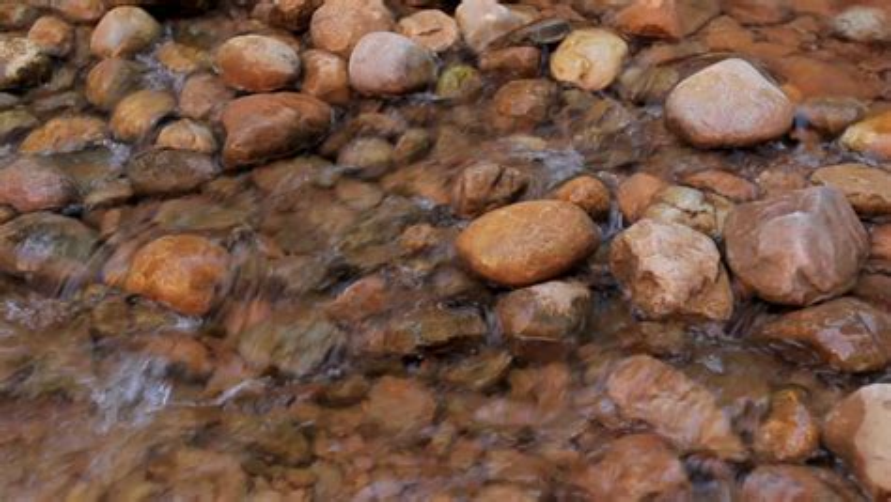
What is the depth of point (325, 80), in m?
3.098
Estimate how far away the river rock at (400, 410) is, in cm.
219.3
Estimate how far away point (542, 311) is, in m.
2.270
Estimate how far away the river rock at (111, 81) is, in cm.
320.7
